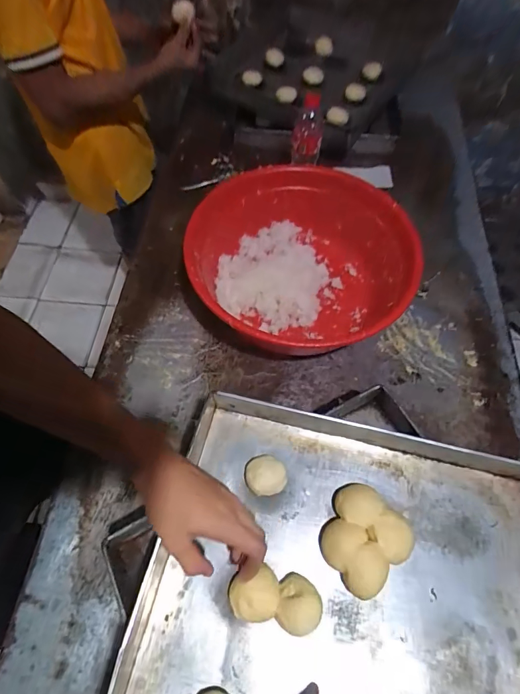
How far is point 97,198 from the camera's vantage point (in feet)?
3.628

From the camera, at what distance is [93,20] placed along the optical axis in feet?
2.737

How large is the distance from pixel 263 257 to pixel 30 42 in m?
0.617

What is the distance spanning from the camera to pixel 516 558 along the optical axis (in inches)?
19.63

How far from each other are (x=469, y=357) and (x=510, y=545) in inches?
14.82

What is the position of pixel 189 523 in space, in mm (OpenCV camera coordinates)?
(-68, 170, 371)

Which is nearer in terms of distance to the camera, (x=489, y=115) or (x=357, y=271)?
(x=357, y=271)

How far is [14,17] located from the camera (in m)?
0.726

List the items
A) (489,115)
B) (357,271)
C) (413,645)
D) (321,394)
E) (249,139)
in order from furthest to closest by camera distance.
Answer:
(489,115)
(249,139)
(357,271)
(321,394)
(413,645)

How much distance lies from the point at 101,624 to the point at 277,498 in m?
0.314

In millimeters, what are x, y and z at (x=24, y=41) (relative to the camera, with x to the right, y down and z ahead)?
(-461, -599, 756)

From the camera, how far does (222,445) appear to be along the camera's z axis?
558mm

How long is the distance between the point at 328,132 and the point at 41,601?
3.711ft

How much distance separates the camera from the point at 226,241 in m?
0.828

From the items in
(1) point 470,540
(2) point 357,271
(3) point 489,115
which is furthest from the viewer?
(3) point 489,115

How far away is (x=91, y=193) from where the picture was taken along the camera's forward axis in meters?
1.095

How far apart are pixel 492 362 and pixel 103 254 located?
5.873 feet

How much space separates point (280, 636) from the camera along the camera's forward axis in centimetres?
45.4

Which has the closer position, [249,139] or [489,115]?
[249,139]

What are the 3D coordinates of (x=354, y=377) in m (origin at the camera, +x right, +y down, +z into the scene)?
(0.183, 0.058, 0.746)

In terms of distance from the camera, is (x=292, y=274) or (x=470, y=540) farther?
(x=292, y=274)

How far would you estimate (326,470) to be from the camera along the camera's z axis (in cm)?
54.4

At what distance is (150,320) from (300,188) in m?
0.431
